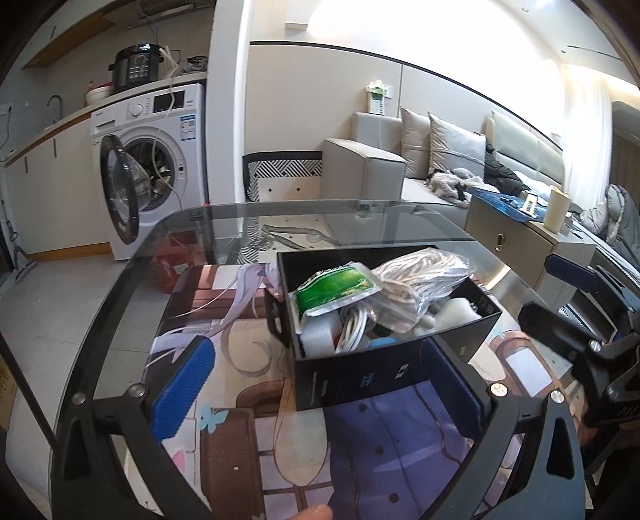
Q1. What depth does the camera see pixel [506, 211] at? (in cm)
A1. 62.5cm

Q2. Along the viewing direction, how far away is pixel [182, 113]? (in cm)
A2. 76.1cm

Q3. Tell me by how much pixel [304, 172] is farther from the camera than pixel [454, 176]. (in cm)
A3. 52.5cm

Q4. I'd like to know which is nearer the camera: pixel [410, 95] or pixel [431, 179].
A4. pixel [431, 179]

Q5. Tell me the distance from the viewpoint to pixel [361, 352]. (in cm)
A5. 13.6cm

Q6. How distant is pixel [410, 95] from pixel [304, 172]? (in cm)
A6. 97.9cm

